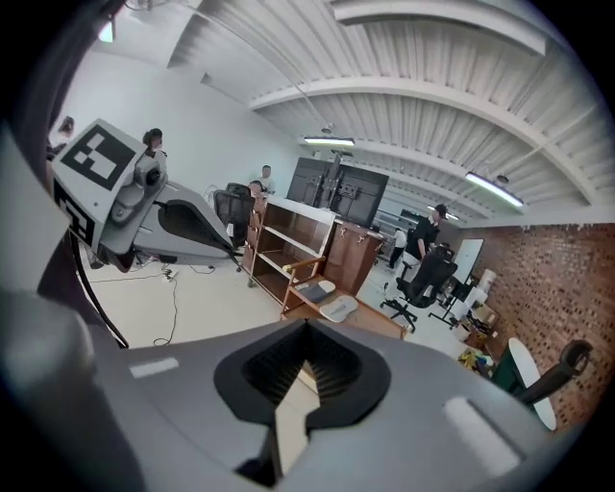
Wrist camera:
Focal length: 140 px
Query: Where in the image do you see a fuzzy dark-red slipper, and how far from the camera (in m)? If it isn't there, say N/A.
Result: N/A
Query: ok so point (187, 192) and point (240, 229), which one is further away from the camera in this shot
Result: Point (240, 229).
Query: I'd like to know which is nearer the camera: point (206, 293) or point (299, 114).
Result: Point (206, 293).
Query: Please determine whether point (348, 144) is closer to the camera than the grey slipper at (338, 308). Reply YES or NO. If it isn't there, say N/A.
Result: NO.
